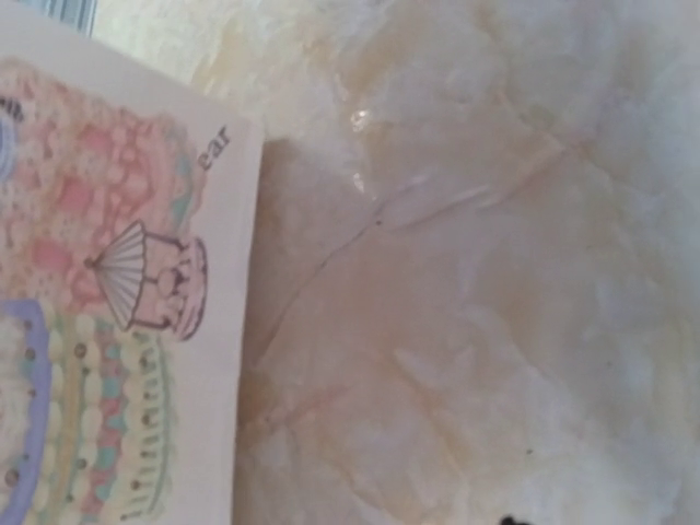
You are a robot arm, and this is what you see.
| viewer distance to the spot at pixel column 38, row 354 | 14.1 cm. |
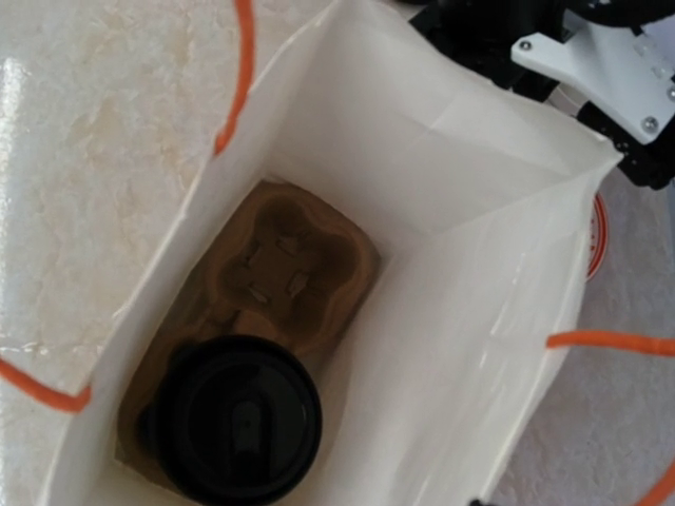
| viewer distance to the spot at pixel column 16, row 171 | 36.0 cm. |
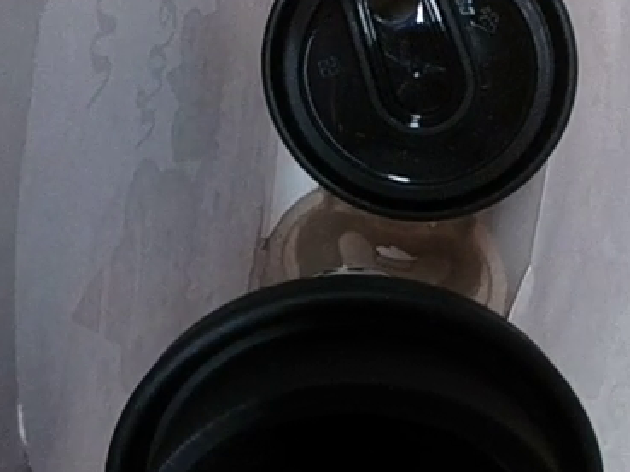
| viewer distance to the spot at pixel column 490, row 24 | 16.0 cm. |
